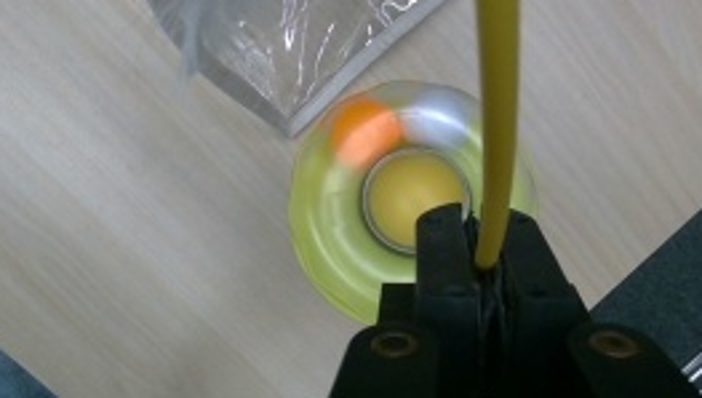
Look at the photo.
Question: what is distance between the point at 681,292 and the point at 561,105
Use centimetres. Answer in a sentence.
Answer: The direct distance between the point at 681,292 and the point at 561,105 works out to 92.6 centimetres.

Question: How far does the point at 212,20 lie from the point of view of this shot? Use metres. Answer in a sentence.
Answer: The camera sees the point at 212,20 at a depth of 0.384 metres.

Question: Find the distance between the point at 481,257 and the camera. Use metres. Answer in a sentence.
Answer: The z-distance from the camera to the point at 481,257 is 0.093 metres.

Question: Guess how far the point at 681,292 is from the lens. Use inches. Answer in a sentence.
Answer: Seen from the camera, the point at 681,292 lies at a depth of 43.9 inches.

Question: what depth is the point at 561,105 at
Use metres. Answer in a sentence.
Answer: The range from the camera to the point at 561,105 is 0.401 metres.

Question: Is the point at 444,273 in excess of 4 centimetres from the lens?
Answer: yes

